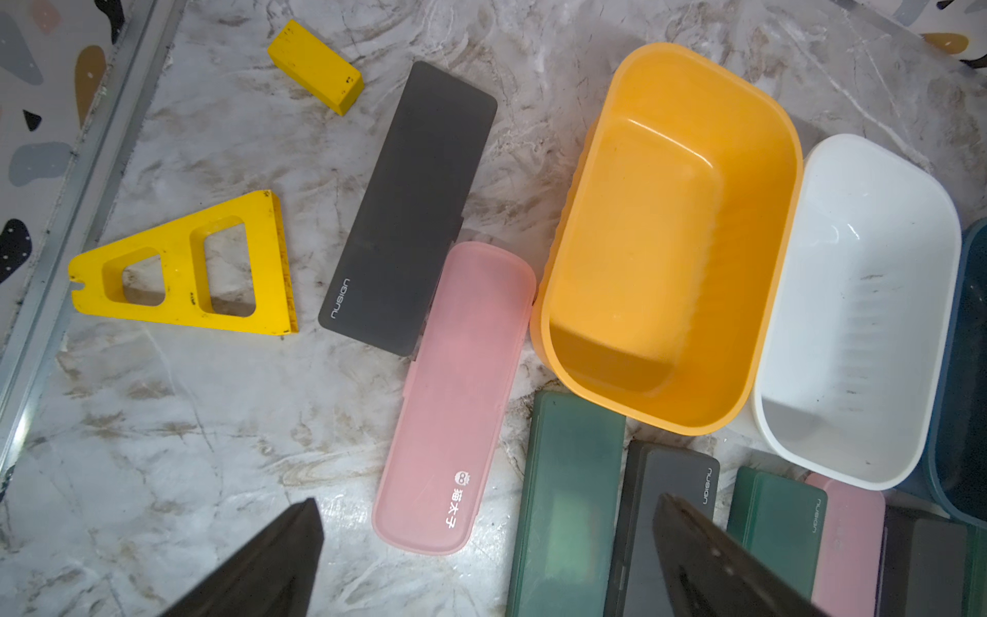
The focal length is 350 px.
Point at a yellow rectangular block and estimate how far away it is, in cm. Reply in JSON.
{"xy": [314, 67], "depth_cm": 25.3}
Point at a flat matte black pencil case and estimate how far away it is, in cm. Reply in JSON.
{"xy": [410, 209], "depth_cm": 24.9}
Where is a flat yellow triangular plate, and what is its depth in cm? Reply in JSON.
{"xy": [181, 272], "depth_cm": 22.9}
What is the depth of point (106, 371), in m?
0.232
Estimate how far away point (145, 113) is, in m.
0.244
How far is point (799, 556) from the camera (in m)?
0.289
